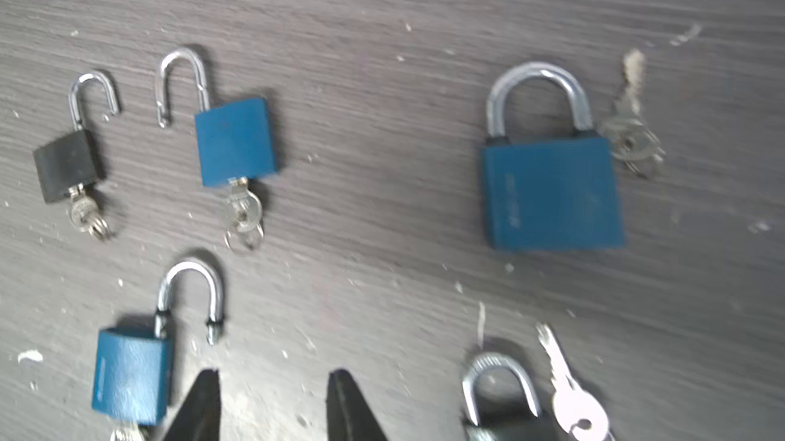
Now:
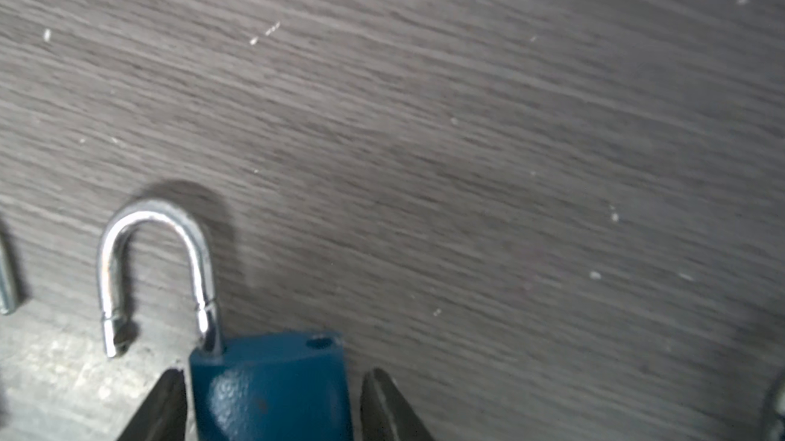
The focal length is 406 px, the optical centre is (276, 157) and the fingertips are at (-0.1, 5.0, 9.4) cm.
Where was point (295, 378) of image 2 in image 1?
[243, 111]
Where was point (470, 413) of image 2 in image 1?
[339, 139]
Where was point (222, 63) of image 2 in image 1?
out of view
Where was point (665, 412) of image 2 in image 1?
[445, 126]
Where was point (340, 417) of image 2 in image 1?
[261, 127]
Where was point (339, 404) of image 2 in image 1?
[266, 123]
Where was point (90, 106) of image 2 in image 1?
[151, 16]
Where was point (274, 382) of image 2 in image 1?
[233, 114]
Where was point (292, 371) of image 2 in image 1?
[242, 108]
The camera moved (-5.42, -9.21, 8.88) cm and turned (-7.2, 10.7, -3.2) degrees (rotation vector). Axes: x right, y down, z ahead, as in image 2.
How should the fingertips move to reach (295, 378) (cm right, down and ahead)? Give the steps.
In image 1: (243, 111)
Lens distortion: small
With the camera's turn undone = (243, 111) rotated by (7.2, -10.7, 3.2) degrees = (167, 52)
Disparity in y = 52 - 378 = -326 px
Pixels from centre = 52 - 157 = -105 px
Depth = (focal length × move down - pixels from centre × move ahead) / disparity = (406 × (-9.21) - (-105) × 8.88) / (-326) = (-3739.26 - (-932.4)) / (-326) = -2806.86 / (-326) = 8.6 cm
Right of the camera ≈ 0.4 cm
Down from the camera ≈ 4.4 cm
Offset = (right, down, depth) - fingertips = (0.4, 4.4, 8.6) - (-0.1, 5.0, 9.4) = (0.5, -0.6, -0.8) cm
If I closed now, would that point be between the fingertips? yes
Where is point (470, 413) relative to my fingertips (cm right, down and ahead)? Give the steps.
In image 1: (339, 139)
Lens distortion: small
With the camera's turn undone = (339, 139) rotated by (7.2, -10.7, 3.2) degrees = (265, 89)
Disparity in y = 89 - 413 = -324 px
Pixels from centre = 89 - 157 = -68 px
Depth = (focal length × move down - pixels from centre × move ahead) / disparity = (406 × (-9.21) - (-68) × 8.88) / (-324) = (-3739.26 - (-603.84)) / (-324) = -3135.42 / (-324) = 9.7 cm
Right of the camera ≈ 4.7 cm
Down from the camera ≈ 5.7 cm
Offset = (right, down, depth) - fingertips = (4.7, 5.7, 9.7) - (-0.1, 5.0, 9.4) = (4.8, 0.7, 0.3) cm
If I closed now, would that point be between the fingertips? maybe
